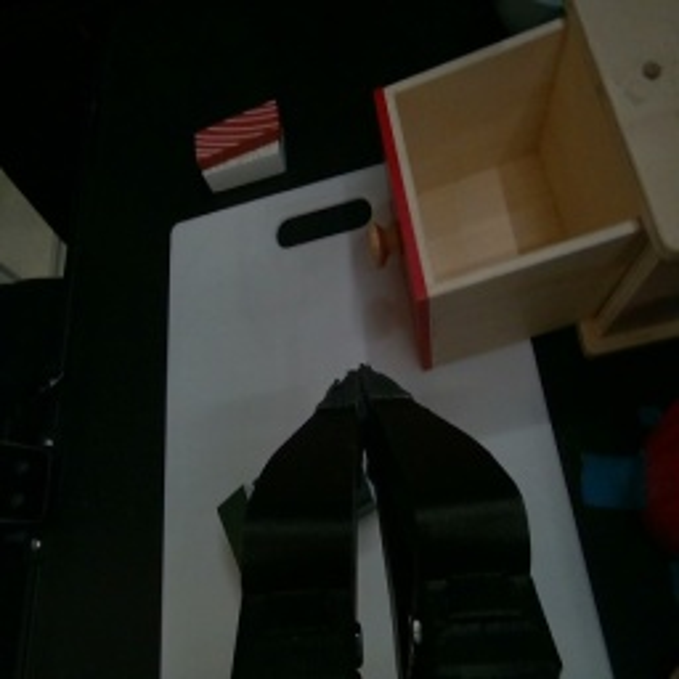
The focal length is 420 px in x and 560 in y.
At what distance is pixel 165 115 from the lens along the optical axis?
0.441m

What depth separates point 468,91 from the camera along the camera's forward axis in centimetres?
27.2

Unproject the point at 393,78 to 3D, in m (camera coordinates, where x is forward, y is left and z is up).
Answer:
(0.392, -0.052, 0.186)

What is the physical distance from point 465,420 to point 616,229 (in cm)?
12.5

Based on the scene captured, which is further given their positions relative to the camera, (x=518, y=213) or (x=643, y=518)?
(x=518, y=213)

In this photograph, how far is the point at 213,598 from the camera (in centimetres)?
28.3

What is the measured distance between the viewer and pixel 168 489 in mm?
312

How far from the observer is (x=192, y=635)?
279 millimetres

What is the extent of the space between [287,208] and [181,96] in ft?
0.597

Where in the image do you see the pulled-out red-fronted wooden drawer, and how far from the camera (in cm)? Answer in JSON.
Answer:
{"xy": [505, 202], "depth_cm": 31.9}

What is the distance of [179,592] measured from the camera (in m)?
0.288

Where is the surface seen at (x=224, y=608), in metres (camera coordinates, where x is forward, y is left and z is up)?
(0.279, 0.078, -0.136)

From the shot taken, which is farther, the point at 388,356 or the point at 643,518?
the point at 388,356

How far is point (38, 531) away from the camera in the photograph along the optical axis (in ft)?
1.044

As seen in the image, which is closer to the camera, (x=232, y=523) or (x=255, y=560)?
(x=255, y=560)

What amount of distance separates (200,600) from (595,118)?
33.7 cm

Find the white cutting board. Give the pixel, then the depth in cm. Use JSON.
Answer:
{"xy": [293, 346], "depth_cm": 32.6}

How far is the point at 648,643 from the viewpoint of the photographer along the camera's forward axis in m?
0.229

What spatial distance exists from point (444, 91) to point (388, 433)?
0.744 ft
